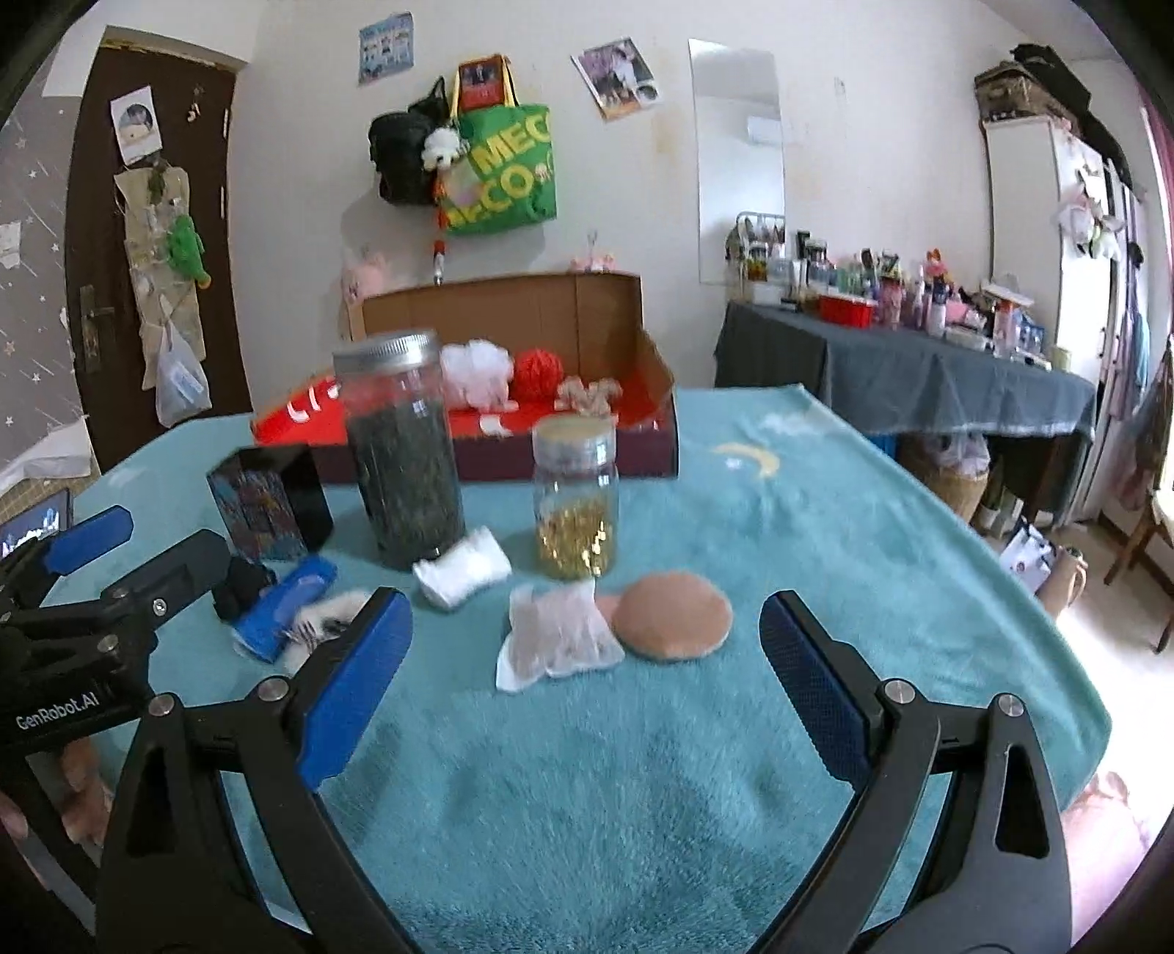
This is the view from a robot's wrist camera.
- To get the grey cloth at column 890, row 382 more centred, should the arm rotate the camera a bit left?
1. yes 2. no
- 2.
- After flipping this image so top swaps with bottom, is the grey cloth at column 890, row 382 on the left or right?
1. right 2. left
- 1.
